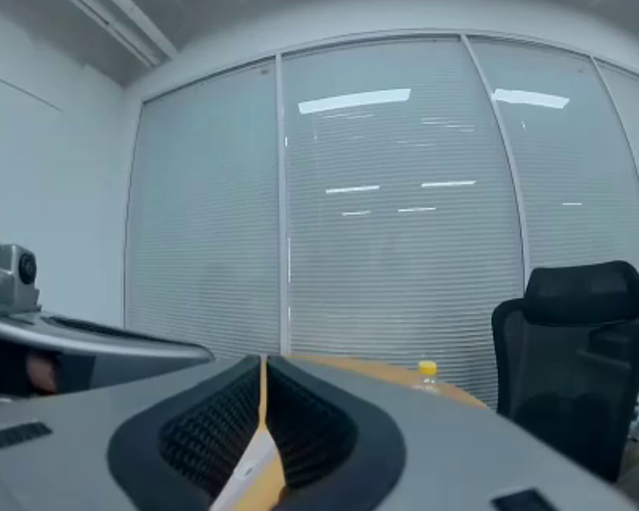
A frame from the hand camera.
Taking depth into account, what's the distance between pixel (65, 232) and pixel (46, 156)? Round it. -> 51 cm
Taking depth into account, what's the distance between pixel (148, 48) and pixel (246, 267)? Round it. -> 188 cm
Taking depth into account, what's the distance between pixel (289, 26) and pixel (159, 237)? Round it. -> 159 cm
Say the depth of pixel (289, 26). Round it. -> 115 cm
